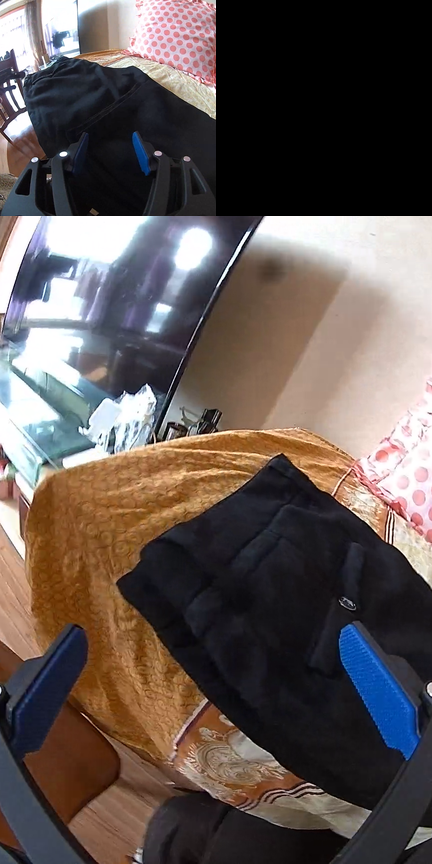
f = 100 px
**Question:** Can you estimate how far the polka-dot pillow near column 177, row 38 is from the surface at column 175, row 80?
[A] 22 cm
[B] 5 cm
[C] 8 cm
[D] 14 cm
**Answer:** A

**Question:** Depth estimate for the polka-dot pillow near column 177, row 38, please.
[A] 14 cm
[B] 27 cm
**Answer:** B

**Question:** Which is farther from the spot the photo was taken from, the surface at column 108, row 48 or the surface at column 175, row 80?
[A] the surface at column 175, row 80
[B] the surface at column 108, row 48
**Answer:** B

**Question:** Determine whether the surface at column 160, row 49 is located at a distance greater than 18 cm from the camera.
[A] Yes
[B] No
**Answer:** A

